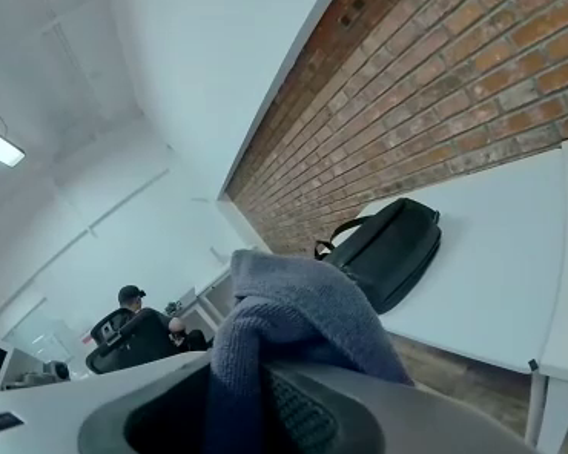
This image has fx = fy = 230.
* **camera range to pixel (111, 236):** 2.3 m.
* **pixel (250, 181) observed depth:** 2.0 m.
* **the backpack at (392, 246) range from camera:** 0.5 m.
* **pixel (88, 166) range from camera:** 2.3 m.
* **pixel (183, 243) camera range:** 2.6 m.
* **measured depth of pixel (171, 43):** 1.1 m.
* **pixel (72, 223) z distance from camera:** 2.1 m.
